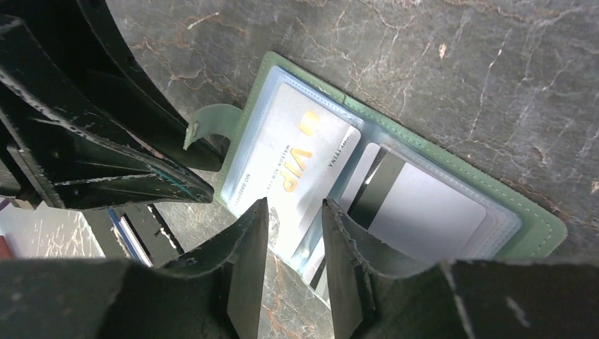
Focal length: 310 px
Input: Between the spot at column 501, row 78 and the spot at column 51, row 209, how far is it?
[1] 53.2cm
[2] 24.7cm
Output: [1] 53.2cm
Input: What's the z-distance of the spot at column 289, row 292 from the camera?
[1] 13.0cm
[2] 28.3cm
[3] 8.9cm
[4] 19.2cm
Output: [4] 19.2cm
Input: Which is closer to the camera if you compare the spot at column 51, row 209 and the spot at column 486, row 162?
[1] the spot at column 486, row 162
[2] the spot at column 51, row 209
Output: [1] the spot at column 486, row 162
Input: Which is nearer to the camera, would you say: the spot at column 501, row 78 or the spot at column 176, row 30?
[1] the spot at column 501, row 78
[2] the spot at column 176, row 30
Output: [1] the spot at column 501, row 78
